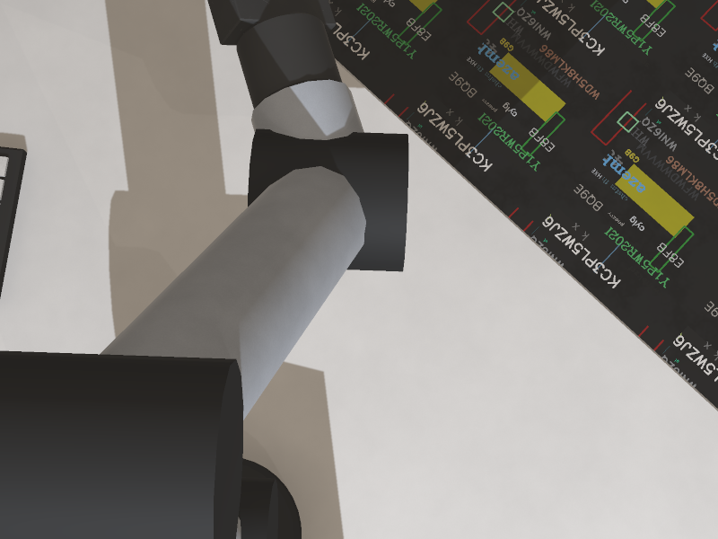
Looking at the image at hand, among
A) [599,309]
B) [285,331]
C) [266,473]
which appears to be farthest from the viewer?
[599,309]

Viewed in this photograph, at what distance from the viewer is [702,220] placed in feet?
5.445

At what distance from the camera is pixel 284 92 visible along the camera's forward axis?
0.664 m

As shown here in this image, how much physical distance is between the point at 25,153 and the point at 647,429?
0.549m

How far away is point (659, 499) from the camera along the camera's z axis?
80.6cm

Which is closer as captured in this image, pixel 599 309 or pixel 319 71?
pixel 319 71

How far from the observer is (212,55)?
2.872 feet

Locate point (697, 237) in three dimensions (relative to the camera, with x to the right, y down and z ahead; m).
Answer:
(0.540, -0.051, 1.654)

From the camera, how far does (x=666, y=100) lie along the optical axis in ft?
5.571

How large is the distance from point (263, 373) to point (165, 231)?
1.264ft

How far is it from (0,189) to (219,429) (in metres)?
0.523

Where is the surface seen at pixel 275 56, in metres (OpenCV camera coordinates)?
(-0.054, -0.138, 0.674)

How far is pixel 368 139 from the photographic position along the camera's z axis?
0.658 meters

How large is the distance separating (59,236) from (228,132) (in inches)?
6.37

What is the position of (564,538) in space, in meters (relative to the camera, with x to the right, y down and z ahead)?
(0.159, 0.207, 0.800)

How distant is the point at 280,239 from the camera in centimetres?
54.9

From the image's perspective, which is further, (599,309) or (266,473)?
(599,309)

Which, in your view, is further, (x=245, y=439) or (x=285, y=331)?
(x=245, y=439)

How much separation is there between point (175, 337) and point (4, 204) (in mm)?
446

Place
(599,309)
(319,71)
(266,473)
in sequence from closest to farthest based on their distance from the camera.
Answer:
(319,71)
(266,473)
(599,309)

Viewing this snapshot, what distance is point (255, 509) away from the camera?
2.018 ft

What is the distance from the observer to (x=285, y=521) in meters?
0.768

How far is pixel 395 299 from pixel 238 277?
34.3 centimetres
